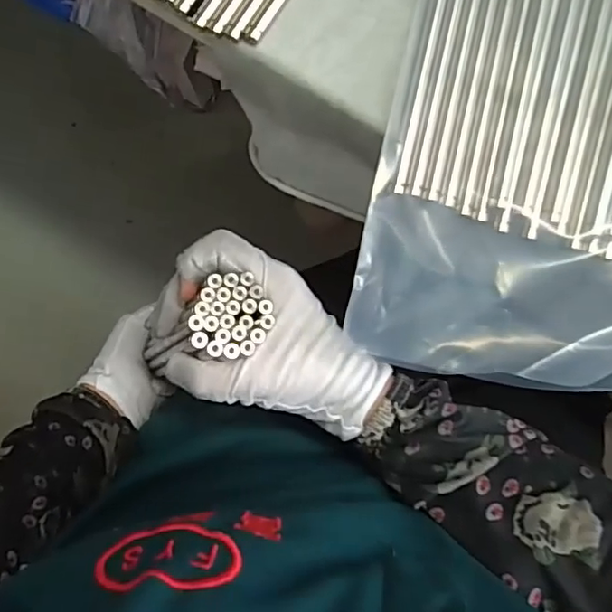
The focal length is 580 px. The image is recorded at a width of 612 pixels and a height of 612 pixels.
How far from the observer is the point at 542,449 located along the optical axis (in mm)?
281

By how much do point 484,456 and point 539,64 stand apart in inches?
7.11

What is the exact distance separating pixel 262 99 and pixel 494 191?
12.5cm

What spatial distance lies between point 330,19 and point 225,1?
49mm

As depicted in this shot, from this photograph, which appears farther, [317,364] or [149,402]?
[149,402]

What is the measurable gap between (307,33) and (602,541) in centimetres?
25.6

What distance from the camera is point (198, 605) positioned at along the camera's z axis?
17.9cm

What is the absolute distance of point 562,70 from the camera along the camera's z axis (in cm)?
25.5

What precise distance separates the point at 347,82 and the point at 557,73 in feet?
0.31

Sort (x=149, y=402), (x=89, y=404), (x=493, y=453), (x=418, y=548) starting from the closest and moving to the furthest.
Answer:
(x=418, y=548), (x=493, y=453), (x=89, y=404), (x=149, y=402)

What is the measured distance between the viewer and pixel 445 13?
255 millimetres

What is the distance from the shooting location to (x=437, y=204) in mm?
256

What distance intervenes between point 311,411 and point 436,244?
0.349 feet

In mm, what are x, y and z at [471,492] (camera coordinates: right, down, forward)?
(75, 82, 268)

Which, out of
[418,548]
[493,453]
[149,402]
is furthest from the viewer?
[149,402]

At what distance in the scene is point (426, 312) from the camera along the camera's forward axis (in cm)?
27.4

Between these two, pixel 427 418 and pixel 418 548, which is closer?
pixel 418 548

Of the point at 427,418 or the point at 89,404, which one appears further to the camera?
the point at 89,404

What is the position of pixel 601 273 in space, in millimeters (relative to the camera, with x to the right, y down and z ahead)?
(130, -16, 253)

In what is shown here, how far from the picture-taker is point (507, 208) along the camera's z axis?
0.25m

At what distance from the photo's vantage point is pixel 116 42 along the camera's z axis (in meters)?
0.62

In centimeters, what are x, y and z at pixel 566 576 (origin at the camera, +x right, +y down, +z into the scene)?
(10.8, 11.1, 25.1)

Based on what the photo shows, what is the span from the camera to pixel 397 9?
257 millimetres
